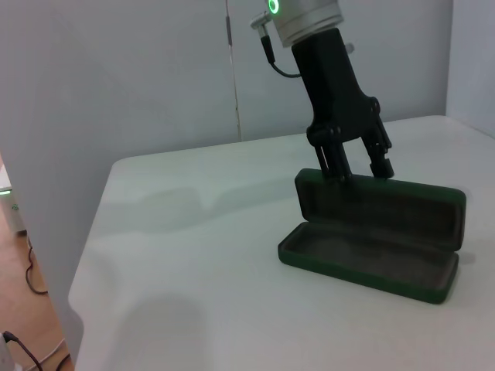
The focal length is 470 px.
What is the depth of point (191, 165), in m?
0.743
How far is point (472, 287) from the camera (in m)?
0.434
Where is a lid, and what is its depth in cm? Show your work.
Position in the image: (423, 216)
Endpoints: (300, 198), (464, 221)
Size in pixels = sqrt((464 - 300)^2 + (221 - 198)^2) = 166 px
Actual size: about 16.4 cm
Depth = focal length * actual size / size in pixels = 470 * 16.4 / 166 = 46.4 cm
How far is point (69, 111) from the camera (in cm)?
76.1
